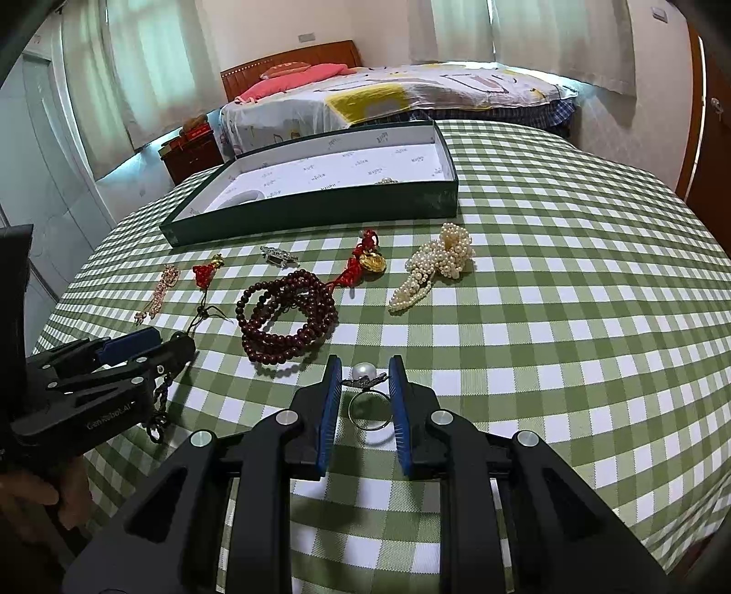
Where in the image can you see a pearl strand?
(437, 265)

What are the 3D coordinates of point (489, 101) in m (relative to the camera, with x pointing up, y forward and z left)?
(0.652, 0.720, -0.417)

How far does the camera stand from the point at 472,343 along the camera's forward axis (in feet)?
0.472

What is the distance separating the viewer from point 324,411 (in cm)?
8.5

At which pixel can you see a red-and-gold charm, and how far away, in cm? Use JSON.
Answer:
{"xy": [368, 263], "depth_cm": 18.6}

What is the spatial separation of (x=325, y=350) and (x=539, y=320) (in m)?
0.128

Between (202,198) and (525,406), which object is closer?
(525,406)

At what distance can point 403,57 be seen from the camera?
172.9 centimetres

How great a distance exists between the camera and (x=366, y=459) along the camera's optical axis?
0.112 meters

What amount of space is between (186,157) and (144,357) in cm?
225.4

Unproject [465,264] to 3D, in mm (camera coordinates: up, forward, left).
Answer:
(21, 185, -68)

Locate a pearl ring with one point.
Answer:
[368, 389]

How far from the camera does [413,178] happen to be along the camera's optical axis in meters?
0.281

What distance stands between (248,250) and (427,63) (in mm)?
2194

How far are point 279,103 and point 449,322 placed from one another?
0.905 metres

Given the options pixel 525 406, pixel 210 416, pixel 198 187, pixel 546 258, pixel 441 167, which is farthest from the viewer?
pixel 198 187

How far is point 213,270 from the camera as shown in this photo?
0.752ft

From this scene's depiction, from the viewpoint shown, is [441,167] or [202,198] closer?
[441,167]

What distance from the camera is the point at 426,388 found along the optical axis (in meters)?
0.096

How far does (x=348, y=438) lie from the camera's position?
121 mm
